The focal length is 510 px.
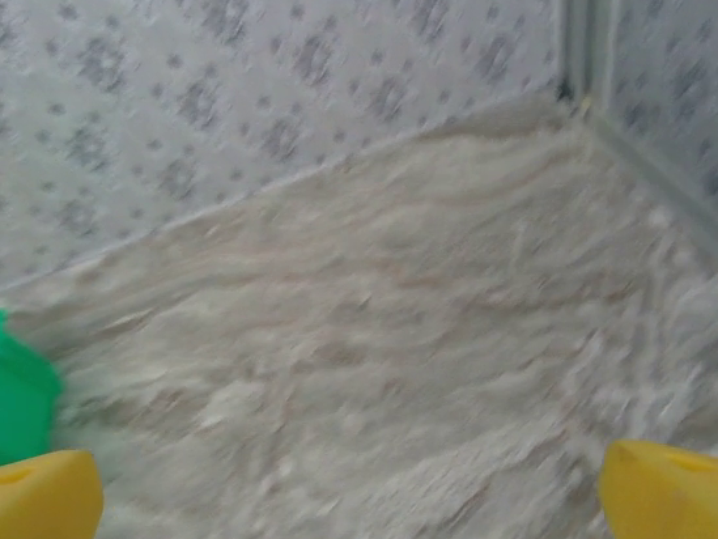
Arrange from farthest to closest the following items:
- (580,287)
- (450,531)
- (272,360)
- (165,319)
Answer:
(165,319)
(272,360)
(580,287)
(450,531)

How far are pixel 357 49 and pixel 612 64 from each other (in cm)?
24.4

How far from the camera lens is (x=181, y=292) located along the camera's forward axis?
46.2cm

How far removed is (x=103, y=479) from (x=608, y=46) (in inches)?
22.19

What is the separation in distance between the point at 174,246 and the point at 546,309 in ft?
1.163

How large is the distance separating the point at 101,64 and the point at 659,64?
472mm

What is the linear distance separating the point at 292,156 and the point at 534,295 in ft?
0.961

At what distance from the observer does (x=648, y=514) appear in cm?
8.1

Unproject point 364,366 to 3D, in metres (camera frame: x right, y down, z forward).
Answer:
(0.003, 0.069, 0.360)

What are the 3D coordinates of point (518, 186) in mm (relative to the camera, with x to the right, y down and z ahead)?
(135, -71, 439)

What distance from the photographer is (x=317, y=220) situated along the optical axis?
1.574 ft

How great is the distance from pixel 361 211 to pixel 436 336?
158 millimetres

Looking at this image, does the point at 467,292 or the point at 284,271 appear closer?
the point at 467,292

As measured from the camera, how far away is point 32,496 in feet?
0.240

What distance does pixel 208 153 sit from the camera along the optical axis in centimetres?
51.2

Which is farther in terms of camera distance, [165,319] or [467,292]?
[165,319]

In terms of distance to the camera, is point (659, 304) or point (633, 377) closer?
point (633, 377)

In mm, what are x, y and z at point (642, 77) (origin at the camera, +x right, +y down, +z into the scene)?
(252, -170, 459)

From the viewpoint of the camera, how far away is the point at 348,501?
0.985 ft

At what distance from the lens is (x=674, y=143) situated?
443 mm

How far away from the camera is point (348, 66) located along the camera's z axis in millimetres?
483

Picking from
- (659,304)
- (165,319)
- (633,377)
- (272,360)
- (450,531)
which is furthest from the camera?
(165,319)

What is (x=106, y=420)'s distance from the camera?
1.269ft
